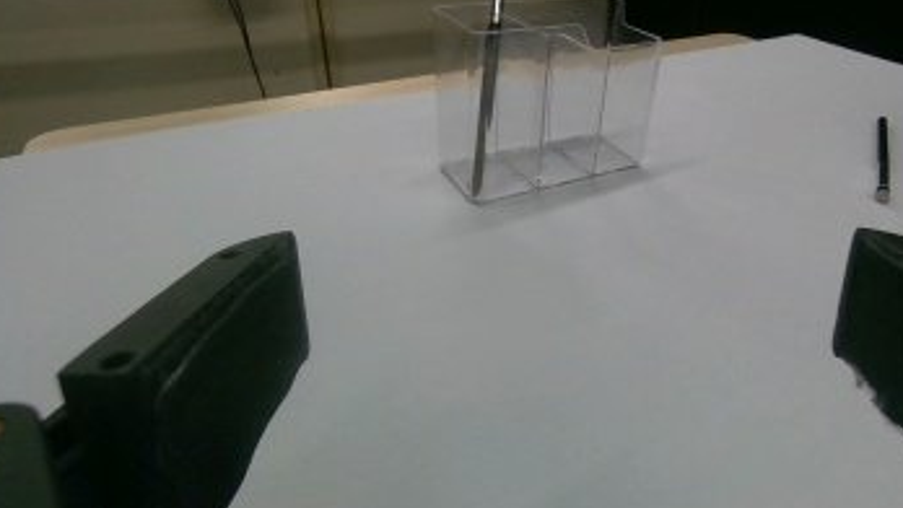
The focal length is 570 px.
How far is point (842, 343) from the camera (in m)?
0.08
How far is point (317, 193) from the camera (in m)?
0.34
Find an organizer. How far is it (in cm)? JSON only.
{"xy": [569, 63], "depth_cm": 30.9}
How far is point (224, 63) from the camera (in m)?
1.36
